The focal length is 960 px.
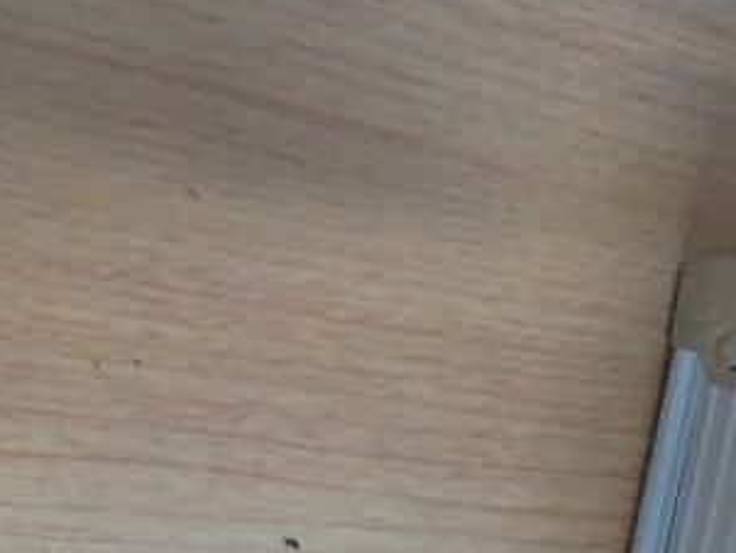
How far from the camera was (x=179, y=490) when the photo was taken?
13.3cm

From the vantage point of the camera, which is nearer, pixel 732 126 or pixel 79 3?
pixel 79 3

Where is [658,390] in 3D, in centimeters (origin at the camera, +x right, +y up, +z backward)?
(4.8, -1.9, -16.2)

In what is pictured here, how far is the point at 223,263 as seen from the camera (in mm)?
133

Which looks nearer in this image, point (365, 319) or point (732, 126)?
point (365, 319)

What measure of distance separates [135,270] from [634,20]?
8.5 cm

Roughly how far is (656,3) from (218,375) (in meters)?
0.088

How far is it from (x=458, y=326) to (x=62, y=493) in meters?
0.063

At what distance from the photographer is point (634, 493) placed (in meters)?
0.162

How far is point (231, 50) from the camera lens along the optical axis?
132mm

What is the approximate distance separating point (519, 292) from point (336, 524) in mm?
46

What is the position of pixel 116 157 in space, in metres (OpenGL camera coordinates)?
(-0.033, 0.016, -0.127)

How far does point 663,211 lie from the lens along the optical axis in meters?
0.159

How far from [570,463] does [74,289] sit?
0.084 metres

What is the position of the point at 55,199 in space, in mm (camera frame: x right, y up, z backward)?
(-41, 10, -124)

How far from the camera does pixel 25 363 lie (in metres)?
0.124

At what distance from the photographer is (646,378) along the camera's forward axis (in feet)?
0.527

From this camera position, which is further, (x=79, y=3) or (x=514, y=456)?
(x=514, y=456)

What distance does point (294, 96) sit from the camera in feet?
0.445

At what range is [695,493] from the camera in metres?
0.149
